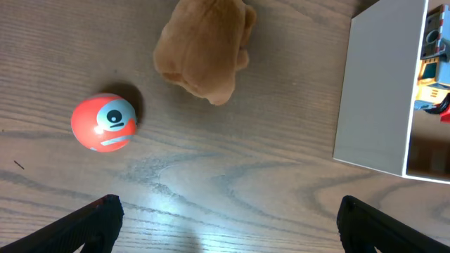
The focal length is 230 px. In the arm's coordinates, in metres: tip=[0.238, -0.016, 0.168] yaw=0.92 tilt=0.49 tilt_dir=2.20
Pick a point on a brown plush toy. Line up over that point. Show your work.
Brown plush toy: at (204, 49)
Going straight down, the gripper lands at: (204, 155)
Error right in the picture: about -0.005 m
Error up in the picture: about 0.102 m
Picture right, in the arm's axes = (cos(yaw), sin(yaw)) = (cos(0.92), sin(0.92)) = (0.606, 0.796)
Picture up, in the arm's axes = (-sin(yaw), cos(yaw)) = (-0.796, 0.606)
Move = error right * picture right + error up * picture up = -0.005 * (0.606, 0.796) + 0.102 * (-0.796, 0.606) = (-0.084, 0.058) m
New position = tip + move = (0.238, -0.016) + (-0.084, 0.058) = (0.154, 0.042) m
Length of the move = sqrt((-0.084)^2 + 0.058^2) = 0.102 m
Lined up before the move (within 0.02 m)? 0.102 >= 0.02, so no
